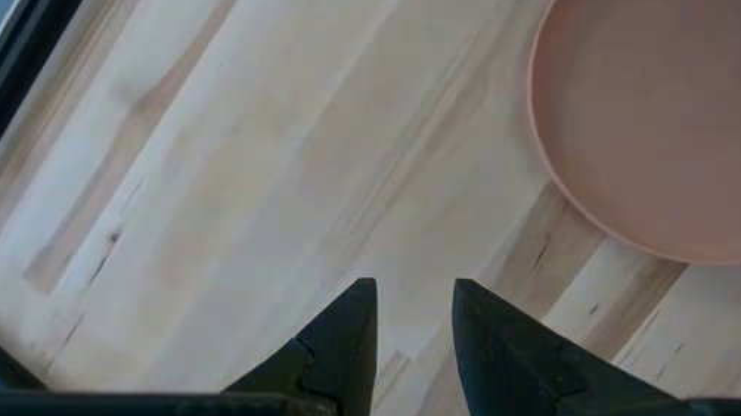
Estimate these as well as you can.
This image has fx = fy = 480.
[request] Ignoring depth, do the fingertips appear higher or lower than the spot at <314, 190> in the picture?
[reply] The fingertips are lower in the picture.
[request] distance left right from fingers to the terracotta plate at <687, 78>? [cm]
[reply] Looks like 16.2 cm right.
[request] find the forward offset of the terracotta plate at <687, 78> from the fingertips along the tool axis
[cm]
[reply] Roughly 17.8 cm ahead of the tips.
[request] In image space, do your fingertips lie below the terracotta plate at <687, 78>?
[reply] Yes.
